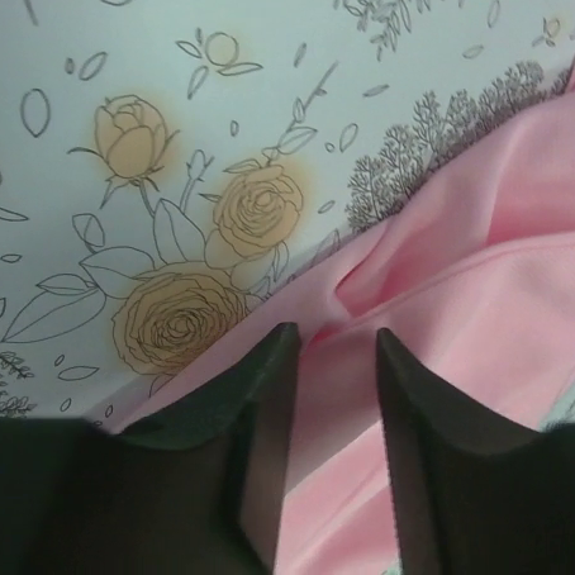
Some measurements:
For alignment with the pink cloth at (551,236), is a rightward move of the end effector required? Return JSON.
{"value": true}
How far should I advance the hand so its fingertips are level with the pink cloth, in centimeters? Return JSON.
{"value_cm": 2.8}
